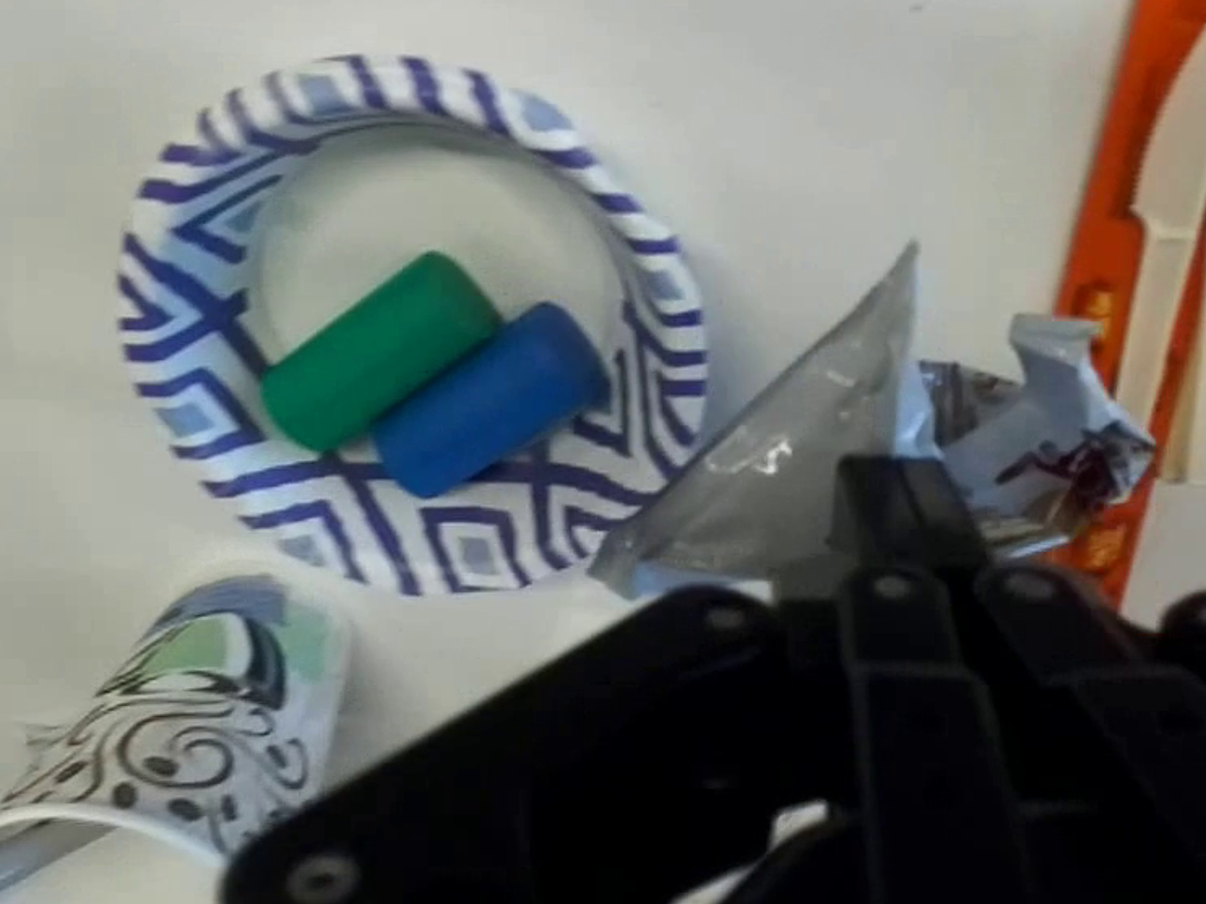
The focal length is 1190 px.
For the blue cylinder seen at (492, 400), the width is 1.2 inches.
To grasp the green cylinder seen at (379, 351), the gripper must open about 1.1 inches.
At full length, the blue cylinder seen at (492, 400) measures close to 2.6 inches.
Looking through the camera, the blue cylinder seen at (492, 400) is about 12.5 inches away.
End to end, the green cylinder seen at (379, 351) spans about 2.6 inches.
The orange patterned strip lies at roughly 11.6 inches from the camera.
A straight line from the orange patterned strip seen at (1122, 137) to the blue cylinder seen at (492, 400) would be 6.8 inches long.
